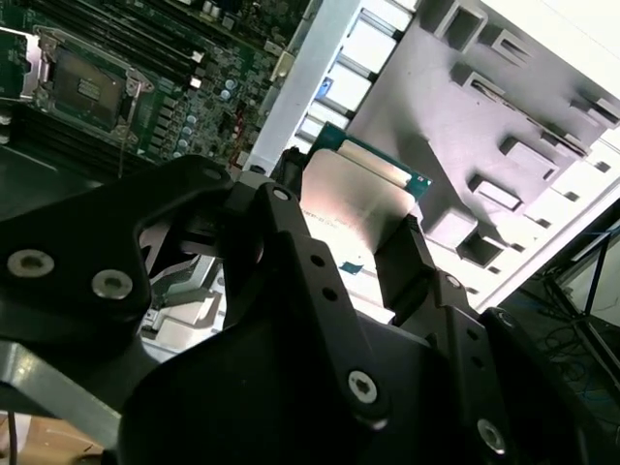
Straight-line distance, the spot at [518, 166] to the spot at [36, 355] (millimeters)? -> Approximately 422 mm
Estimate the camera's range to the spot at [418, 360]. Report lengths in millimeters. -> Approximately 87 mm
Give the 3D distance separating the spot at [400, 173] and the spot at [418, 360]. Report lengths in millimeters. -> Approximately 88 mm
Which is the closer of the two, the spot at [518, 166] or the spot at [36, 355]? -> The spot at [36, 355]
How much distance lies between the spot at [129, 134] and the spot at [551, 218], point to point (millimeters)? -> Approximately 454 mm
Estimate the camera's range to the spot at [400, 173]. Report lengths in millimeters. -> Approximately 157 mm
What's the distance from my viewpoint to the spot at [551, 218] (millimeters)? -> Approximately 426 mm
